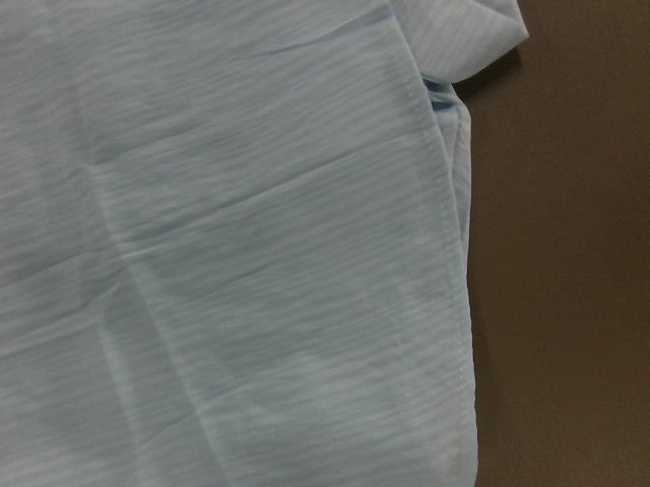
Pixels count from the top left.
distance from camera to point (x=241, y=81)?
A: 115 millimeters
B: 221 millimeters
Answer:
B
distance from camera to point (x=623, y=287)?
A: 496 millimeters
B: 319 millimeters
C: 772 millimeters
D: 205 millimeters
Answer:
D
distance from camera to point (x=141, y=143)?
A: 222 millimeters
B: 364 millimeters
Answer:
A
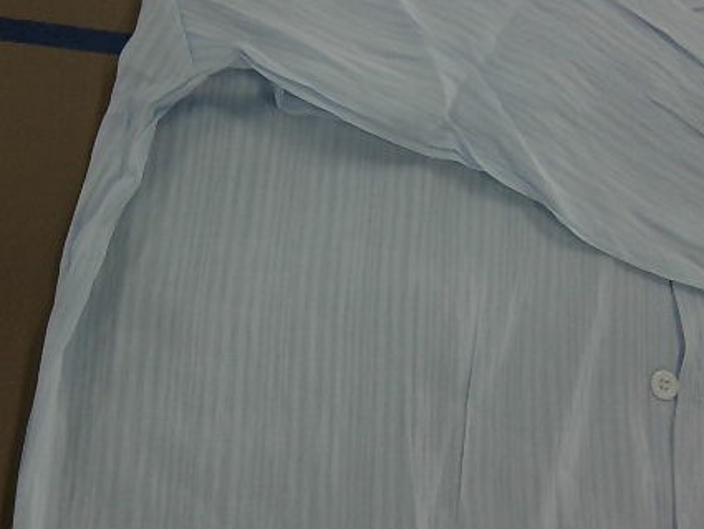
distance from camera to point (x=381, y=103)?
A: 317 millimeters
B: 529 millimeters
Answer:
A
distance from camera to point (x=554, y=526)?
A: 159 millimeters
B: 80 millimeters
C: 315 millimeters
Answer:
C
distance from camera to point (x=439, y=82)?
A: 328 millimeters
B: 695 millimeters
Answer:
A
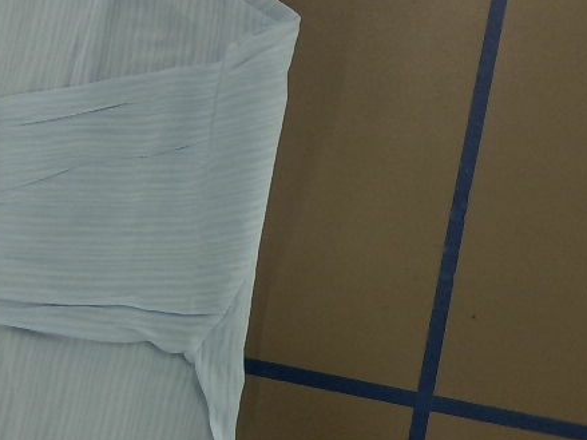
distance from camera to point (x=317, y=78)?
A: 743 millimeters
B: 395 millimeters
C: 2621 millimeters
D: 1395 millimeters
Answer:
B
distance from camera to point (x=574, y=417)?
A: 384 millimeters
B: 250 millimeters
C: 591 millimeters
Answer:
A
distance from camera to point (x=468, y=7)?
A: 183 millimeters
B: 862 millimeters
C: 84 millimeters
D: 397 millimeters
Answer:
D
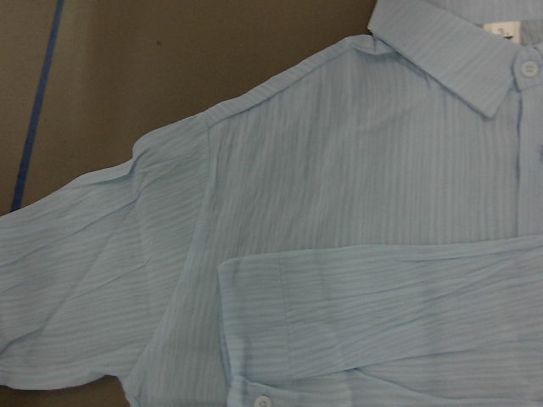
distance from camera to point (x=452, y=205)?
A: 1013 millimeters
B: 281 millimeters
C: 534 millimeters
Answer:
B
distance from camera to point (x=84, y=160)?
A: 678 millimeters
B: 1291 millimeters
C: 357 millimeters
D: 187 millimeters
Answer:
C
distance from camera to point (x=263, y=186)?
A: 628 millimeters
B: 315 millimeters
Answer:
B
